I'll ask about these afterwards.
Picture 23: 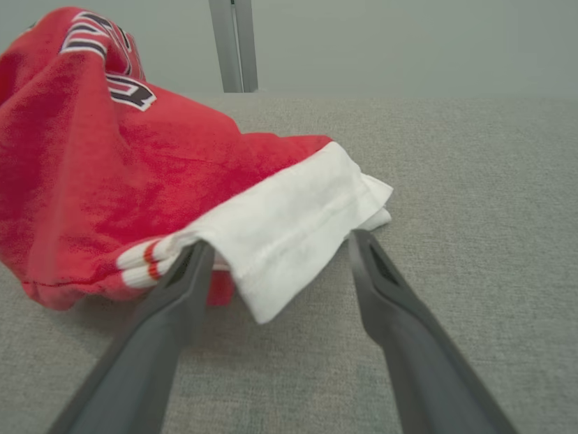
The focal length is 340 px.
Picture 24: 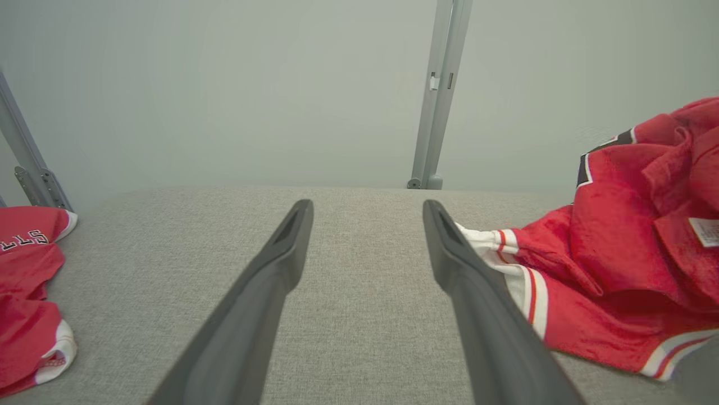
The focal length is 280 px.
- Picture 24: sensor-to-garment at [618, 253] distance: 8 inches
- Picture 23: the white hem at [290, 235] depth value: 5 inches
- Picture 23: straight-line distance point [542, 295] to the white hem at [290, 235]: 5 inches
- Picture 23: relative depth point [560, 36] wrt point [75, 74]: 17 inches
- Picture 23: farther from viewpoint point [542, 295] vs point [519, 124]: point [519, 124]
